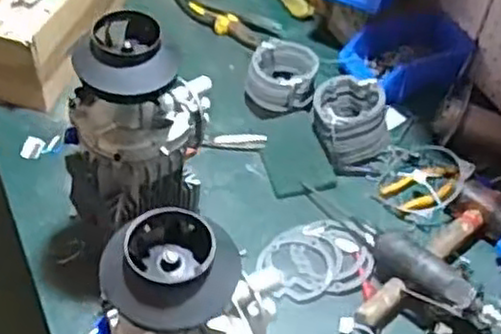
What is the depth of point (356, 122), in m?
1.016
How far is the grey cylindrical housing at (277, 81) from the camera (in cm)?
111.0
